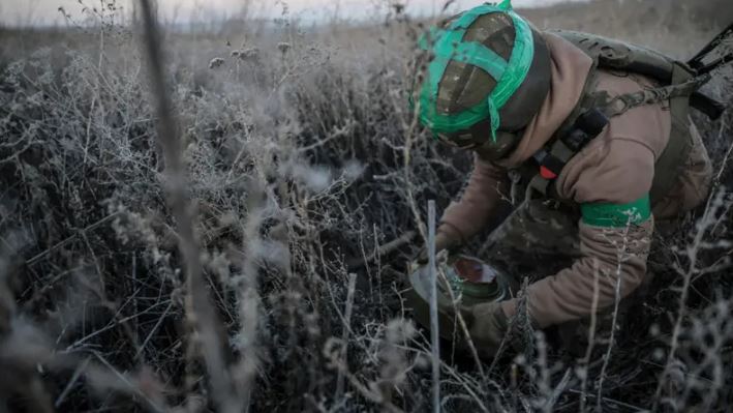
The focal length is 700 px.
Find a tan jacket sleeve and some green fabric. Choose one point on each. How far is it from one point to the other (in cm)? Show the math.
Tan jacket sleeve: at (598, 242), depth ≈ 148.4 cm
Green fabric: at (616, 213), depth ≈ 143.3 cm
Offset across the image ≈ 6.6 cm
Depth offset = 148.4 - 143.3 = 5.1 cm
Straight-line distance = √(offset across the image² + depth offset²) = √(6.6² + 5.1²) = 8.3 cm
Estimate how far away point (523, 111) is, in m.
1.420
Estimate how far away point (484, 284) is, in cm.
168.9
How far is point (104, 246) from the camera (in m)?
1.532
